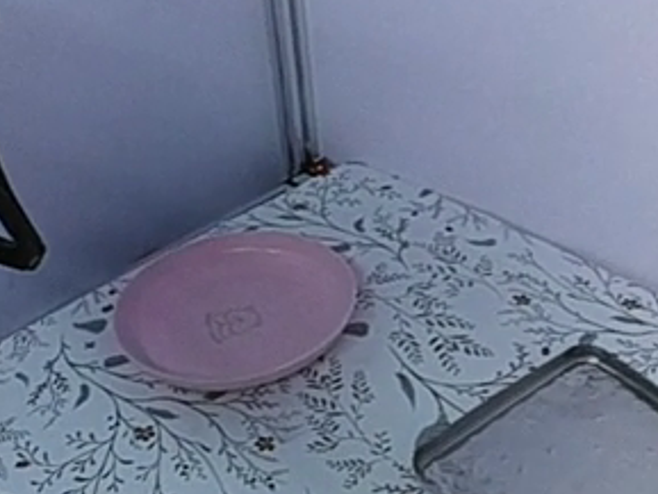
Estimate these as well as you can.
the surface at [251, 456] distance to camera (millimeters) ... 508
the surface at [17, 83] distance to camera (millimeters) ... 638
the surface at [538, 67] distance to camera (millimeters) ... 627
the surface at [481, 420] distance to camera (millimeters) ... 512
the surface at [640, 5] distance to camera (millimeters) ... 531
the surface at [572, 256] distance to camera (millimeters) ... 675
